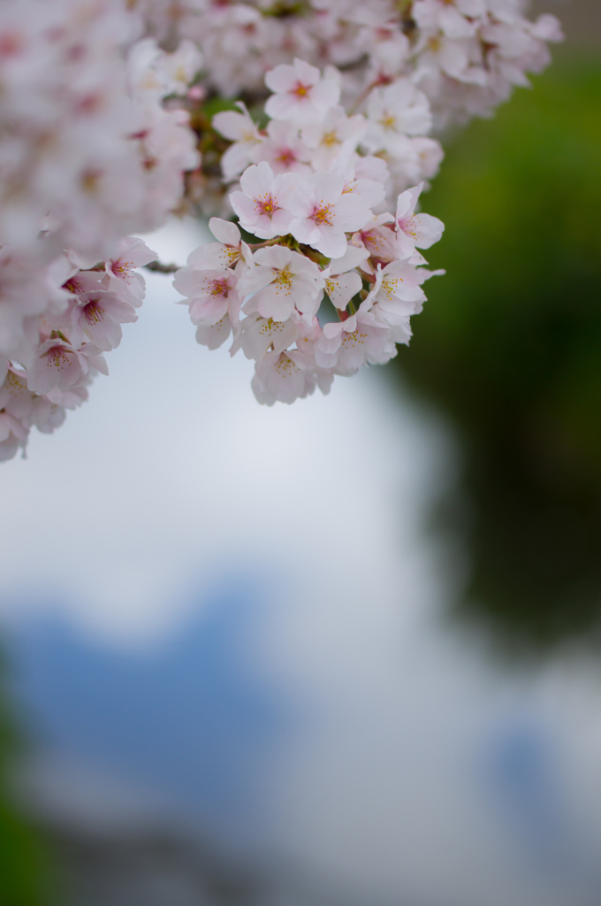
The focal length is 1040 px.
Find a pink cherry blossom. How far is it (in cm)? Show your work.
Position in the image: (326, 213)
Opposite edges: (313, 174), (340, 256)
Size in pixels = √((340 − 313)² + (256 − 174)²) = 86 px
Actual size ≈ 3.4 cm
Distance from the camera = focal length × actual size / size in pixels = 1040 × 3.4 / 86 = 41.1 cm
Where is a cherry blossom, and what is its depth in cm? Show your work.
Position in the image: (282, 284)
Opposite edges: (239, 279), (323, 289)
Size in pixels = √((323 − 239)² + (289 − 279)²) = 85 px
Actual size ≈ 3.3 cm
Distance from the camera = focal length × actual size / size in pixels = 1040 × 3.3 / 85 = 40.4 cm
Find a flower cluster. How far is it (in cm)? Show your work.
Position in the image: (309, 244)
Opposite edges: (291, 403), (326, 71)
Size in pixels = √((326 − 291)² + (403 − 71)²) = 334 px
Actual size ≈ 13.7 cm
Distance from the camera = focal length × actual size / size in pixels = 1040 × 13.7 / 334 = 42.7 cm
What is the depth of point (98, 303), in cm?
41.9
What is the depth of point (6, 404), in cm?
45.4
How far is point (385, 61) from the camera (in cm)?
57.2
